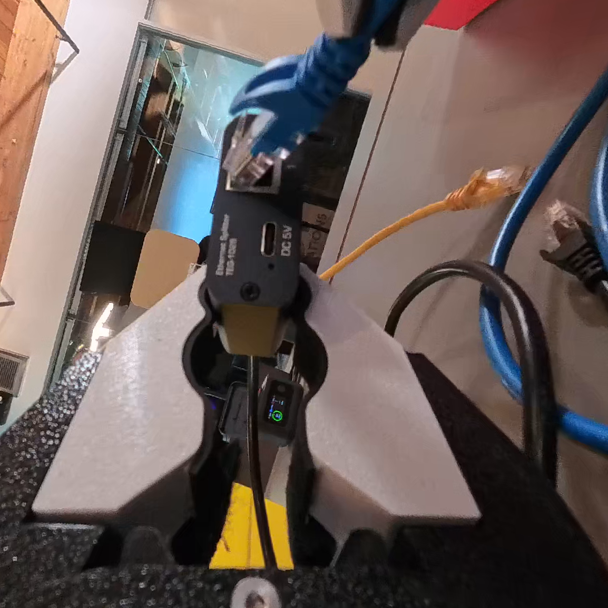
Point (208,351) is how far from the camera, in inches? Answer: 4
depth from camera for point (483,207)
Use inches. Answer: 9
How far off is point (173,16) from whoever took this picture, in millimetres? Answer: 3817
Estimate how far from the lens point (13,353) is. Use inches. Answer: 147
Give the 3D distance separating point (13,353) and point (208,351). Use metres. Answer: 4.63
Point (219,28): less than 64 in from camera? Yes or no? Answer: no
